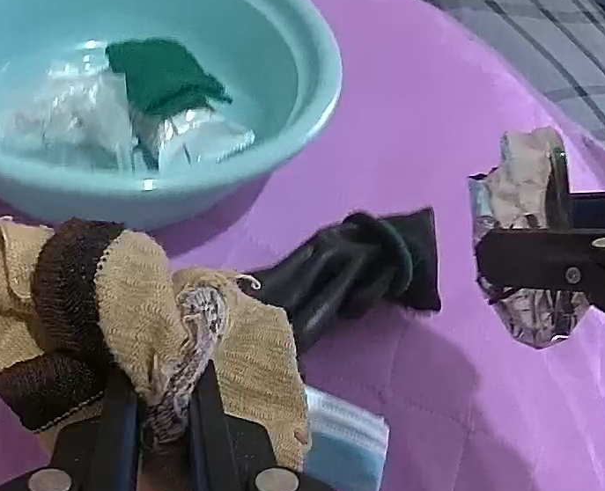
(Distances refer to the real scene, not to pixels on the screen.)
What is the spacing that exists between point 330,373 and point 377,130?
0.696ft

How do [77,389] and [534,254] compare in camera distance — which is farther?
[534,254]

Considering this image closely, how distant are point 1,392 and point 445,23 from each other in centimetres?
58.9

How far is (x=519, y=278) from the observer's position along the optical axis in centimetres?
16.9

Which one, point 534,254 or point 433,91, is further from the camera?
point 433,91

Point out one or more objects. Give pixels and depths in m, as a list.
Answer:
- green cloth [167, 75]: 0.326 m
- blue mask pack [343, 440]: 0.250 m
- black glove [352, 264]: 0.299 m

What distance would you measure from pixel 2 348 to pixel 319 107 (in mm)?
213

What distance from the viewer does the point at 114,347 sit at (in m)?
0.106

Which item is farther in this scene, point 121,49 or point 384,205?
point 384,205

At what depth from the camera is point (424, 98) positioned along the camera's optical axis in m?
0.475

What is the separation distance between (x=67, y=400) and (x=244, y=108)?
303mm

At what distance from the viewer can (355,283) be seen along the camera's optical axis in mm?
300

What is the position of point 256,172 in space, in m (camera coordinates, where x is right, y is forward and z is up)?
(-0.020, 0.244, 0.033)

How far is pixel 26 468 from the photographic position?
219mm

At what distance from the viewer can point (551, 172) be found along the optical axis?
0.172 m

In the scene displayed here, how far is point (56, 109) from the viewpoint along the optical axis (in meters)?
0.298

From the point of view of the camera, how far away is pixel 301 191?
0.372m

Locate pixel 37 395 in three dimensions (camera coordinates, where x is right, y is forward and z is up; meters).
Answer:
(-0.059, 0.110, -0.035)
